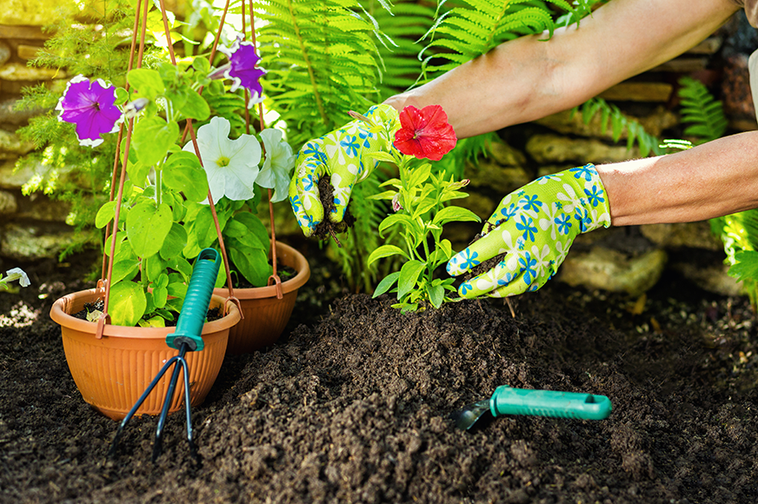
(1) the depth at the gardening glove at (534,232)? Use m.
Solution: 0.833 m
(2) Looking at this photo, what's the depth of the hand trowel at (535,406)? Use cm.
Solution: 70.1 cm
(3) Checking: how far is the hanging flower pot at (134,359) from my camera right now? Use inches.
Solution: 30.4 in
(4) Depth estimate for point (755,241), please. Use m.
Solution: 1.182 m
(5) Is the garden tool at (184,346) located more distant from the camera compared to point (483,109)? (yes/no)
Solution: No
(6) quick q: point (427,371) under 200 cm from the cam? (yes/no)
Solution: Yes
